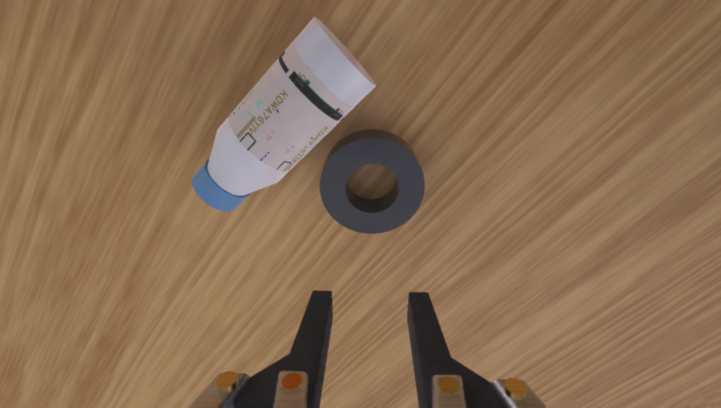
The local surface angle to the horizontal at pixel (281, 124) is 2°.
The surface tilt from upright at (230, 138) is 54°.
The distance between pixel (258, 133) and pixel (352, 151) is 5.2cm.
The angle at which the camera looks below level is 63°.
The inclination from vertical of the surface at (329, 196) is 90°.
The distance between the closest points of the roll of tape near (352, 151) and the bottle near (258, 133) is 1.1cm.
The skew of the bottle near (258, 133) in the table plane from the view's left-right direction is 44°.
